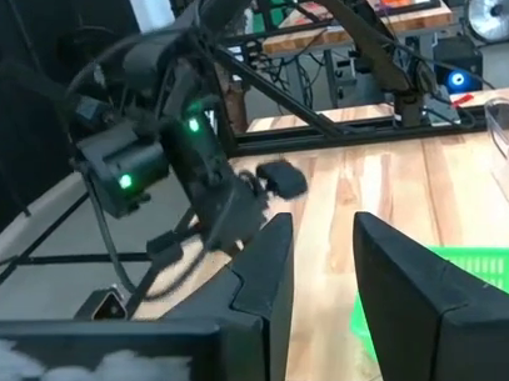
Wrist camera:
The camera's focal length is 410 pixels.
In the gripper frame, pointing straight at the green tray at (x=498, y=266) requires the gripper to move down.
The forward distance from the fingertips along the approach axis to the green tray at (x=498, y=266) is 24.0 centimeters.
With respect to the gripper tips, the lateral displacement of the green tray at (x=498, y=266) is 19.1 centimeters to the right.
